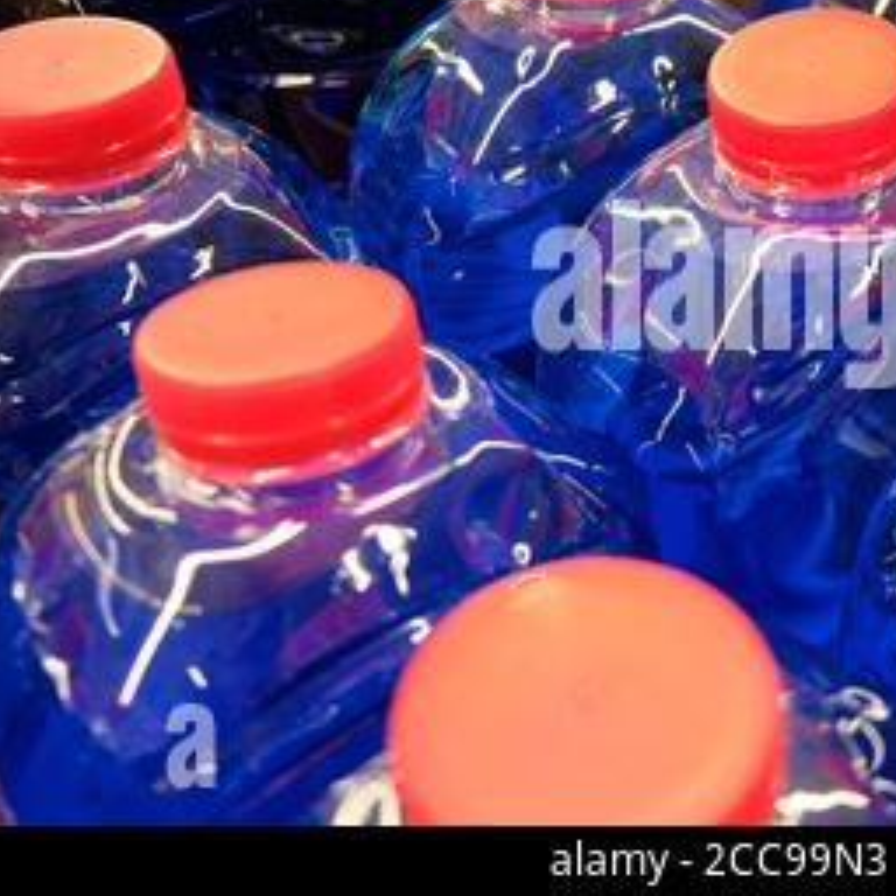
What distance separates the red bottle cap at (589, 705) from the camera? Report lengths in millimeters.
Around 248 mm.
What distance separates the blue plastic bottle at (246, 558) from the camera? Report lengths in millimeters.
Around 284 mm.
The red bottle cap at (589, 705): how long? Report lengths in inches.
around 1.7 in
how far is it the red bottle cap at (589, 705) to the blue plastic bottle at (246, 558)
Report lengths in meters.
Roughly 0.059 m in a straight line.
